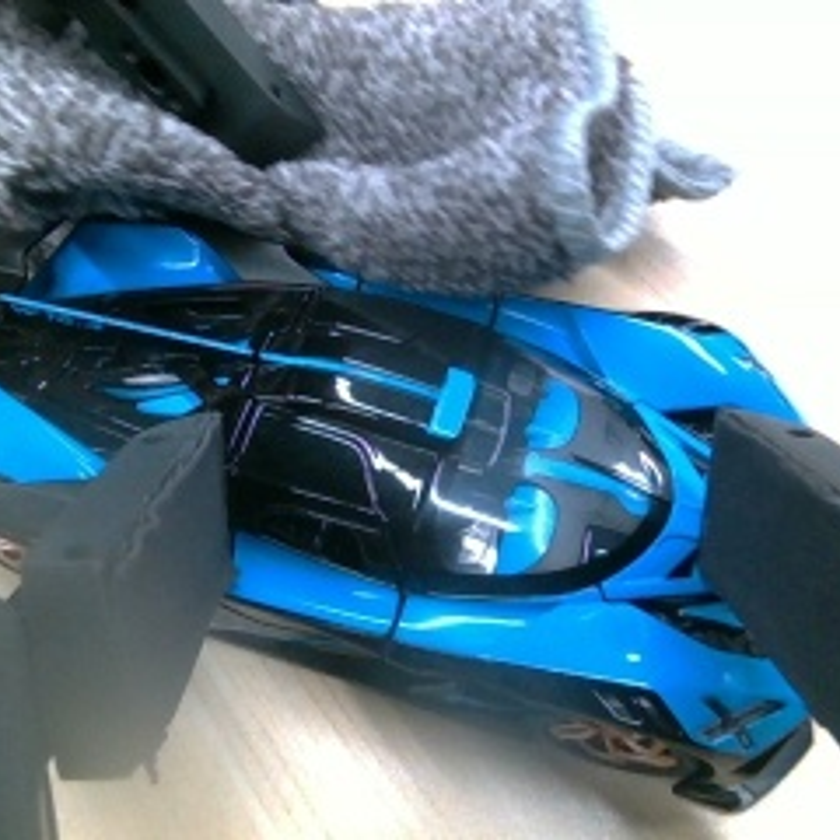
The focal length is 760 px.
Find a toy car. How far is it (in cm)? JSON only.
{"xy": [467, 453], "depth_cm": 10.3}
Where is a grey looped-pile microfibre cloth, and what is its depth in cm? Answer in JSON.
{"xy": [477, 183], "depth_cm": 11.5}
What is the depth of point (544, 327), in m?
0.12
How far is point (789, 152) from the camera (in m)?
0.18
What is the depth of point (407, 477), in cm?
10.1
